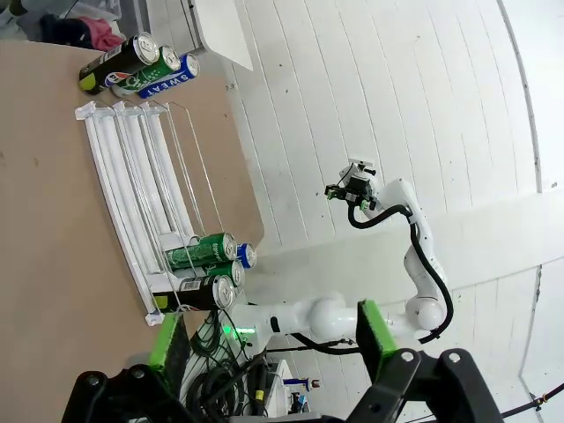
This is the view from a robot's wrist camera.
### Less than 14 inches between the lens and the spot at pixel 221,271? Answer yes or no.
no

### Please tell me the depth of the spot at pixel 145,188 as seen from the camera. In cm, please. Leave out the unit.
56.0

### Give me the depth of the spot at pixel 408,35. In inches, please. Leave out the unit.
64.9

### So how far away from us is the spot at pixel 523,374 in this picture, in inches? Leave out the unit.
81.5

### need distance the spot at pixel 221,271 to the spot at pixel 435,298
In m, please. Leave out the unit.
0.711

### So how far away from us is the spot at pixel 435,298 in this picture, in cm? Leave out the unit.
90.5

